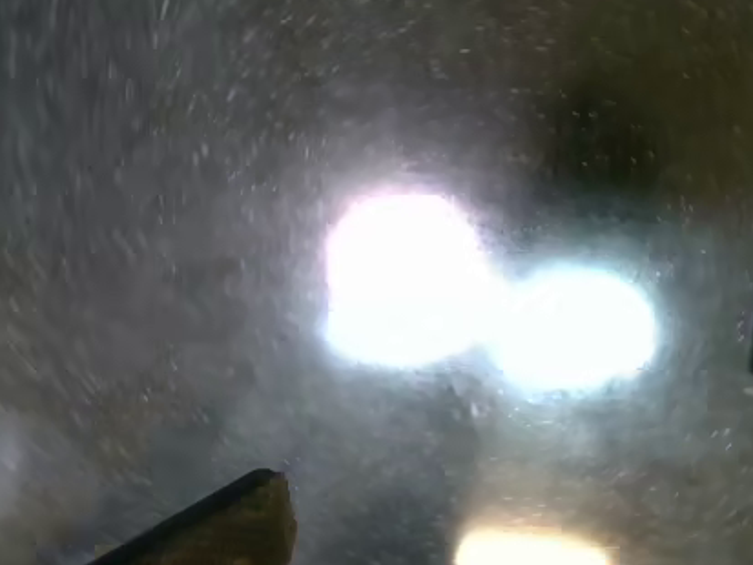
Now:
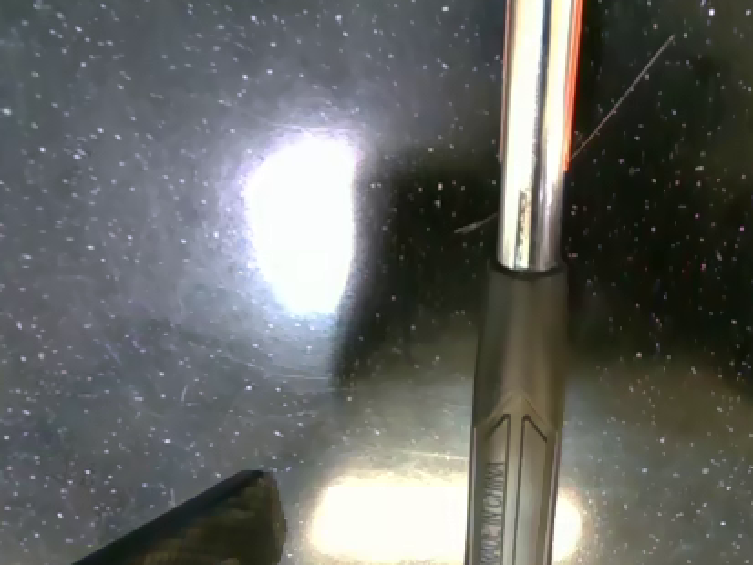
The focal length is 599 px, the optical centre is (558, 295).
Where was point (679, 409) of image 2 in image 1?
out of view
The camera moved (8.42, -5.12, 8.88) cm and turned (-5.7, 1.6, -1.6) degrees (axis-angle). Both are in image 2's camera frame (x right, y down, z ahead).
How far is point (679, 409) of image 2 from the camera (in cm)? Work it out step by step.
Same point in image 1: out of view, so can't triangulate
Depth ~ 11.3 cm
